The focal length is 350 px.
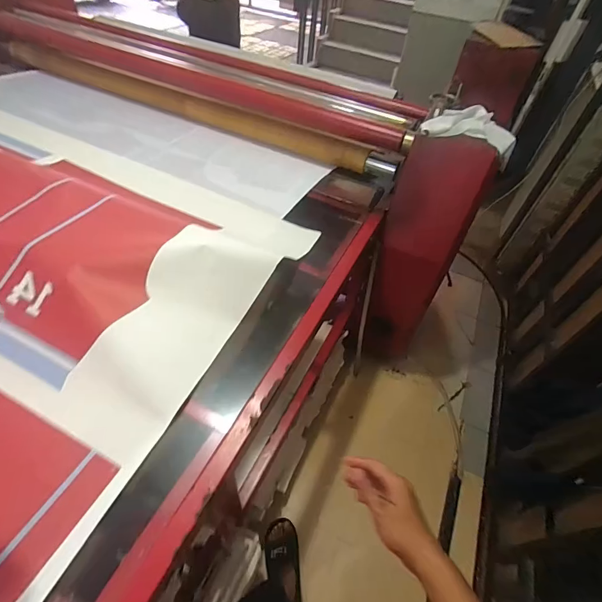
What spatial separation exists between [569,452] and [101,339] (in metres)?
1.259

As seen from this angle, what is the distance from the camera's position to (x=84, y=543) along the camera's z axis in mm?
557

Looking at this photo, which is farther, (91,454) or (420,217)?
(420,217)

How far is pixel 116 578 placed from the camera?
53.5 centimetres

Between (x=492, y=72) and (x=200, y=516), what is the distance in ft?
4.702

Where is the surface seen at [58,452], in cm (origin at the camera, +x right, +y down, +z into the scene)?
(-41.8, 26.2, 61.0)

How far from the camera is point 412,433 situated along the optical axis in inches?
68.51

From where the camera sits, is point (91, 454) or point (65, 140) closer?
point (91, 454)

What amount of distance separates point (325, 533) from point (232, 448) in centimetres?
92.8

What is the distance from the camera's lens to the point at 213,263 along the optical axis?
2.696 feet

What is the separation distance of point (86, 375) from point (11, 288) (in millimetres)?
274

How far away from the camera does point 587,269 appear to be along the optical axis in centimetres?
147.6

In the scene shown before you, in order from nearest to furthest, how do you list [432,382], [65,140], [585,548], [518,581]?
1. [585,548]
2. [518,581]
3. [65,140]
4. [432,382]

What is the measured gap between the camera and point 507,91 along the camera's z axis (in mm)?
1144

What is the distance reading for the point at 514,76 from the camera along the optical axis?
1109mm

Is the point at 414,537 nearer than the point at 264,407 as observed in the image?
Yes

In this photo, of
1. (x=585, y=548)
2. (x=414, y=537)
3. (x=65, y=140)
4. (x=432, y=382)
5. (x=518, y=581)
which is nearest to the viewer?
(x=414, y=537)

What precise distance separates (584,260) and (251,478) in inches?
62.37

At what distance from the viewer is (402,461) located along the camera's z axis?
5.710 feet

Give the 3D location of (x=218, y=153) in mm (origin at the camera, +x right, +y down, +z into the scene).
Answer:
(-312, -555, 1331)

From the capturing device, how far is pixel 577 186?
1.900 meters

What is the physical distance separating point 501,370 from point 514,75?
1.425 metres

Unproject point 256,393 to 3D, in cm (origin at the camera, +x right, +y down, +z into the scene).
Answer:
(-9.2, 19.1, 73.1)
